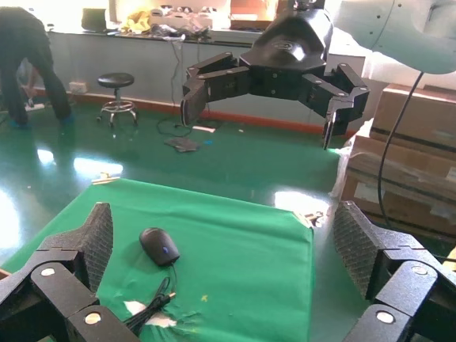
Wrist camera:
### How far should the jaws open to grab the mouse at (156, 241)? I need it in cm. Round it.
6 centimetres

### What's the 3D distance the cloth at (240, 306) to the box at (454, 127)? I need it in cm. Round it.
162 centimetres

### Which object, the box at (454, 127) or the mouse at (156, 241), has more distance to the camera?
the box

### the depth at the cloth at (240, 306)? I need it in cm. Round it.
62 centimetres

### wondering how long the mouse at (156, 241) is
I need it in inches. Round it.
3 inches

